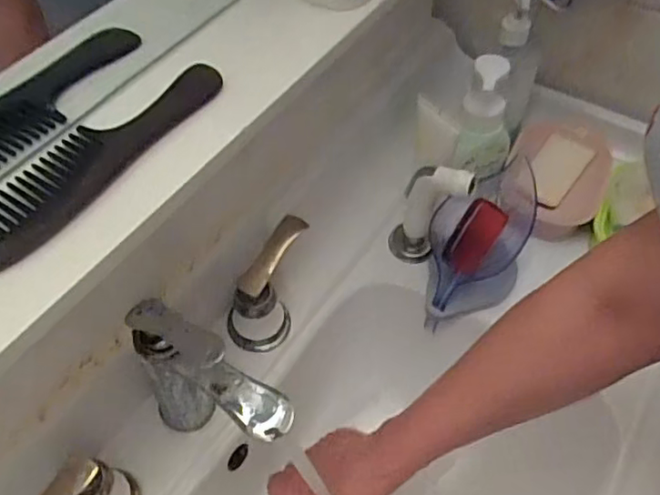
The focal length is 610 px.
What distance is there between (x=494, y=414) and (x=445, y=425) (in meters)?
0.037

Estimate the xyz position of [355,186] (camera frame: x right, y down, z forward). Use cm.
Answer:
(3.1, -7.4, 74.2)

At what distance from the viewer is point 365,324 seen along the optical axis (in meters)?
0.674

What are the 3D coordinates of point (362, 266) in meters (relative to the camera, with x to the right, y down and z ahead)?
(0.036, 0.021, 0.687)

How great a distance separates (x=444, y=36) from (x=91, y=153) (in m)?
0.551

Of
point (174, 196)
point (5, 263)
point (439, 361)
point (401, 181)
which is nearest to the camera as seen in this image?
point (5, 263)

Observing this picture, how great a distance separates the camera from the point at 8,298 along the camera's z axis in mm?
304

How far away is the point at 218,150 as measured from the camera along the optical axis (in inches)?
14.48

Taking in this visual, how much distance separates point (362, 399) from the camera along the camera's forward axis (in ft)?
2.136

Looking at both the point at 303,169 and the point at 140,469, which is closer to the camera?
the point at 140,469

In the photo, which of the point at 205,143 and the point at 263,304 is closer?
the point at 205,143

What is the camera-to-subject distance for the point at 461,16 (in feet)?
2.507

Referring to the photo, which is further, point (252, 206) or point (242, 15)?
point (252, 206)

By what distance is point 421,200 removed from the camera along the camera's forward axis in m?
0.624

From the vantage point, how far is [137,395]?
54.1 cm

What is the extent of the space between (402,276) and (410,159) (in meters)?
0.198

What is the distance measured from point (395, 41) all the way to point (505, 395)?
449 mm

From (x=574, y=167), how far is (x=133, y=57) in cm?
50.7

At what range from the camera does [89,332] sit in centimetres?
50.7

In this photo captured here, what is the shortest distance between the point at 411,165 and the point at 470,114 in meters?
0.175

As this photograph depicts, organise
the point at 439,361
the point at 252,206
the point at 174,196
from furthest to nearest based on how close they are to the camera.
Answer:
1. the point at 439,361
2. the point at 252,206
3. the point at 174,196

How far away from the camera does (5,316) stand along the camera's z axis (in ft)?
0.985

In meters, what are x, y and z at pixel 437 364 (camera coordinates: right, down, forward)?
(0.115, 0.126, 0.667)
